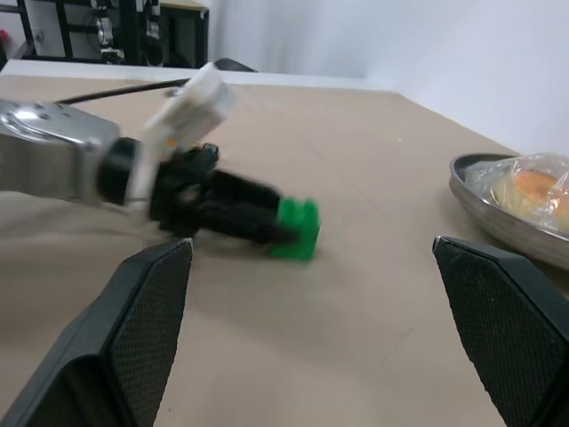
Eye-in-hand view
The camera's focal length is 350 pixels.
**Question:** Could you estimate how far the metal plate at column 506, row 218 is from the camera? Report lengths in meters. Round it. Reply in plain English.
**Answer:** Roughly 0.27 m.

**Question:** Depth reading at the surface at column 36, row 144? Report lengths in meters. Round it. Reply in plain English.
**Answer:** 0.21 m.

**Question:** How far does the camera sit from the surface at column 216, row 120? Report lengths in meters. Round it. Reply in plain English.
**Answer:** Its depth is about 0.22 m.

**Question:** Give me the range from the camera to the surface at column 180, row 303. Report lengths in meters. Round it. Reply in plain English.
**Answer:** It's about 0.09 m away.

